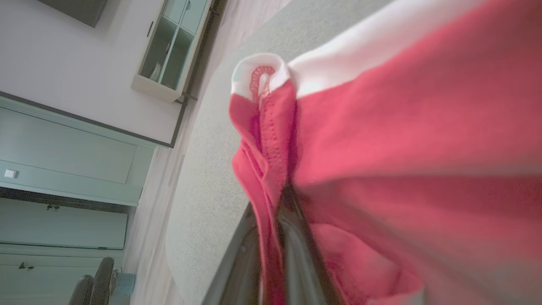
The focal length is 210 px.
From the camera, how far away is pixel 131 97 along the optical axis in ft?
6.116

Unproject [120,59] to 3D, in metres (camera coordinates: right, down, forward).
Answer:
(-1.322, -0.963, 1.782)

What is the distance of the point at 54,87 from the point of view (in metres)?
1.566

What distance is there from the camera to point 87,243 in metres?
2.460

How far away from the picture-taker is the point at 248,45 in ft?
1.064

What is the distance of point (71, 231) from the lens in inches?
93.36

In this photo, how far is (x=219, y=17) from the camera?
6.793ft

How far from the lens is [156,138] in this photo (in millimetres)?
2029

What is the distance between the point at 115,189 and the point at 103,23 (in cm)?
164.6

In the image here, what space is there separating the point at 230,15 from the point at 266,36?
1.934m

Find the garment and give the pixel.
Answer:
(402, 127)

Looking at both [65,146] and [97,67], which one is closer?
[97,67]

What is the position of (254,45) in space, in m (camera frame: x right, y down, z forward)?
(-0.025, -0.185, 0.307)

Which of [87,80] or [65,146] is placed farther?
[65,146]

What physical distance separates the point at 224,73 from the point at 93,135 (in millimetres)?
2521

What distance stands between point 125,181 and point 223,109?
8.638 feet

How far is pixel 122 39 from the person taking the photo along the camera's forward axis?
1771 millimetres
